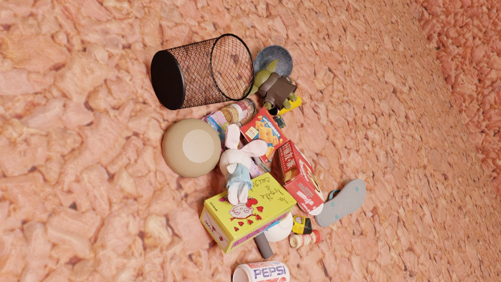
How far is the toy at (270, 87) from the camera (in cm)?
113.9
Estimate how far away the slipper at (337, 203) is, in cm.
124.0
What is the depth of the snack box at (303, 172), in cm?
104.4
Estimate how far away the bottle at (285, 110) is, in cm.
120.9
